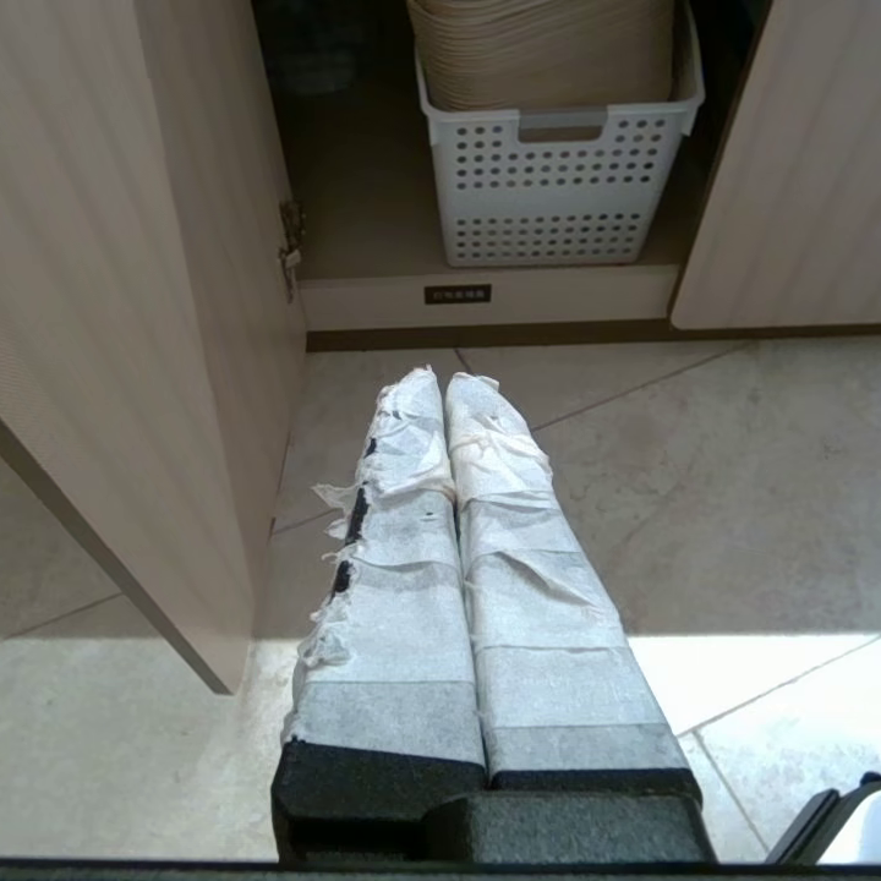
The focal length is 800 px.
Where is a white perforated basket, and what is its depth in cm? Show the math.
Pixel: (546, 200)
Edges: (434, 171), (690, 127)
Apparent span = √((690 - 434)² + (171 - 127)²) = 260 px
Physical span ≈ 24.2 cm
Distance = focal length × physical span / apparent span = 800 × 24.2 / 260 = 74.5 cm
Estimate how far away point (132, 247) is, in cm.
43.8
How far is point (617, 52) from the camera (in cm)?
72.2
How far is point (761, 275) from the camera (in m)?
0.798
